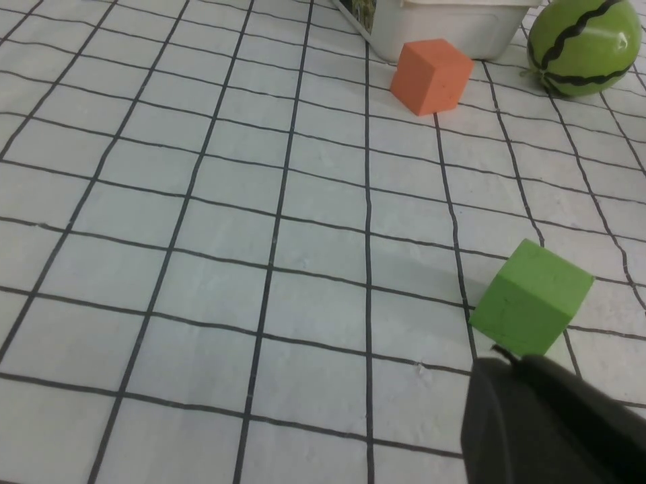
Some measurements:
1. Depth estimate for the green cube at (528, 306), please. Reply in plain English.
I'd estimate 25.6 cm.
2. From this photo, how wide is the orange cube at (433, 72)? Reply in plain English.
Roughly 4.6 cm.
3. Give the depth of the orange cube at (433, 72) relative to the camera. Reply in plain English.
37.9 cm from the camera.
